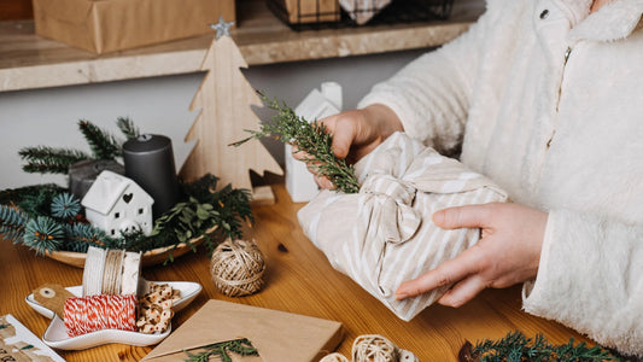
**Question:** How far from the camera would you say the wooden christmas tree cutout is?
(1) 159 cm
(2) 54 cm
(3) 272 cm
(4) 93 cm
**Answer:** 1

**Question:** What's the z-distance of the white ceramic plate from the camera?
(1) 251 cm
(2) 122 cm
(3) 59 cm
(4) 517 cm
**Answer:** 2

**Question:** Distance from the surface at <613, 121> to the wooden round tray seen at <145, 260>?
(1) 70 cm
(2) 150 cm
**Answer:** 1

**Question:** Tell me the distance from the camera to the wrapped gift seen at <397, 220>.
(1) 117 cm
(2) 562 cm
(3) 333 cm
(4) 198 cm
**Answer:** 1

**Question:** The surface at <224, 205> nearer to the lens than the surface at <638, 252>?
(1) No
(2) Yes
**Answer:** 1

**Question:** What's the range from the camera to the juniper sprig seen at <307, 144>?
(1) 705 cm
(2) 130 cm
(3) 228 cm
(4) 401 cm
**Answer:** 2

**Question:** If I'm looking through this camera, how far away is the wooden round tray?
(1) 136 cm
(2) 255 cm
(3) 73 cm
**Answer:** 1

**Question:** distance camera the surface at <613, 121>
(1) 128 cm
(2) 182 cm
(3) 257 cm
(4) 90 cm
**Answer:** 1

